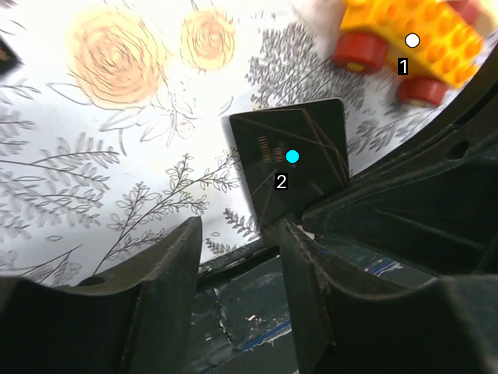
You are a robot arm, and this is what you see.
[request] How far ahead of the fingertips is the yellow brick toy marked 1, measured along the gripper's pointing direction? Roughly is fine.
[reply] 8 cm
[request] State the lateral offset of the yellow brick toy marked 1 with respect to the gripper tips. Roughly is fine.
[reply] 9 cm to the right
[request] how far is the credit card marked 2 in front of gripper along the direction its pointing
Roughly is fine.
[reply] 3 cm
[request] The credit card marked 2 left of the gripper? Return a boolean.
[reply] false
